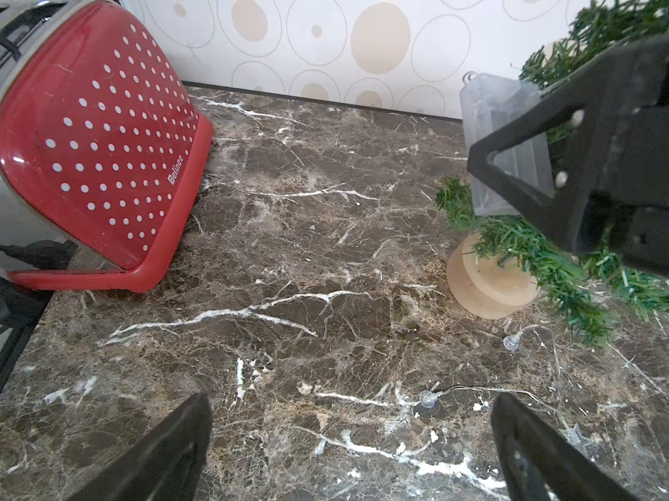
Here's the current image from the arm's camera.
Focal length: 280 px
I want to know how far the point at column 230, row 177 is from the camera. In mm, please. approximately 442 millimetres
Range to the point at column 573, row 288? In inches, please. approximately 8.1 inches
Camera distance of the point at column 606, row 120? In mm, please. approximately 88 millimetres
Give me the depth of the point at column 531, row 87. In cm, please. approximately 17.0 centimetres
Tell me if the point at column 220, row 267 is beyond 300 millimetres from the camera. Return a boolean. true
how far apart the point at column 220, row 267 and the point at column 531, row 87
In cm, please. approximately 35.8 centimetres
